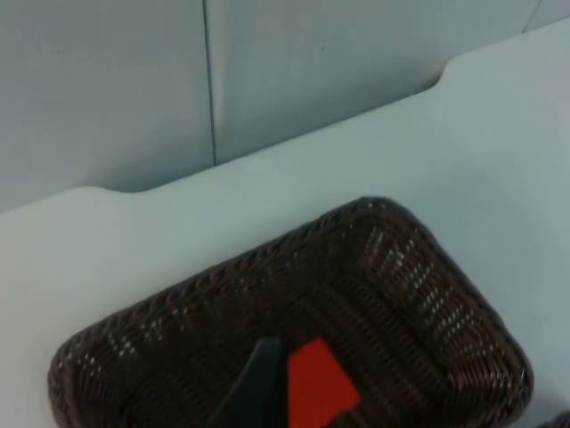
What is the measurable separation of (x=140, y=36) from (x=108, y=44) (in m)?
0.023

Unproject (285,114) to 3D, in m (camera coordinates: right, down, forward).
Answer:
(-0.003, -0.113, 0.567)

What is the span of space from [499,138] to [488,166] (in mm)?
40

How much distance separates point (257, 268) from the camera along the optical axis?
405 mm

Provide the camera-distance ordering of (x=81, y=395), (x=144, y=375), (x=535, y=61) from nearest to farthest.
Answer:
(x=81, y=395) → (x=144, y=375) → (x=535, y=61)

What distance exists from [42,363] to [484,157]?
0.444m

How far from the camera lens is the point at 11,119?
1.310 feet

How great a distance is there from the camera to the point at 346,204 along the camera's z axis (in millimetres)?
434

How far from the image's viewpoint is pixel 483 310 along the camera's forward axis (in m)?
0.399

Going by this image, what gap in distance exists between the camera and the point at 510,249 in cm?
50.6

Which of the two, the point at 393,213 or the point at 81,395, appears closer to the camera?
the point at 81,395

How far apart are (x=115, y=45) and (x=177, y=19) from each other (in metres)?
0.048

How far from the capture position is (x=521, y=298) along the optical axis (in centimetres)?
48.3

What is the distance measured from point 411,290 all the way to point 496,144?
8.50 inches

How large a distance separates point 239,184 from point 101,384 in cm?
21.7

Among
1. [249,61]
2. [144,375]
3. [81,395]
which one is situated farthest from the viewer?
[249,61]

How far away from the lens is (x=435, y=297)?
1.396ft

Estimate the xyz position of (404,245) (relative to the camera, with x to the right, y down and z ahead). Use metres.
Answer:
(0.092, 0.017, 0.435)

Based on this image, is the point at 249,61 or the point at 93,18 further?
the point at 249,61

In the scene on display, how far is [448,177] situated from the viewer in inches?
21.26

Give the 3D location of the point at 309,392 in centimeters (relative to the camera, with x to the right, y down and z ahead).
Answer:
(1.4, 11.1, 35.9)

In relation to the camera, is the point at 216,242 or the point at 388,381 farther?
the point at 216,242

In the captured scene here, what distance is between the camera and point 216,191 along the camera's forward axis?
20.02 inches
